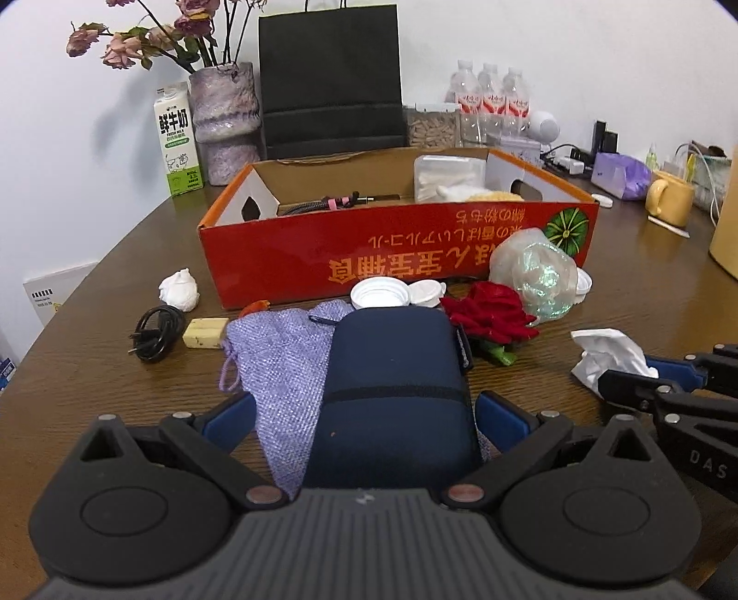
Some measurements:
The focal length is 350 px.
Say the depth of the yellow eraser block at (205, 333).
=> 222 mm.
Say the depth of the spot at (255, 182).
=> 384 mm.
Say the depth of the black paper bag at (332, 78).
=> 518 mm.
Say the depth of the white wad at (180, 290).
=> 255 mm.
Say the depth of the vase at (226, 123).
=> 527 mm.
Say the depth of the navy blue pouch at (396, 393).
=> 148 mm.
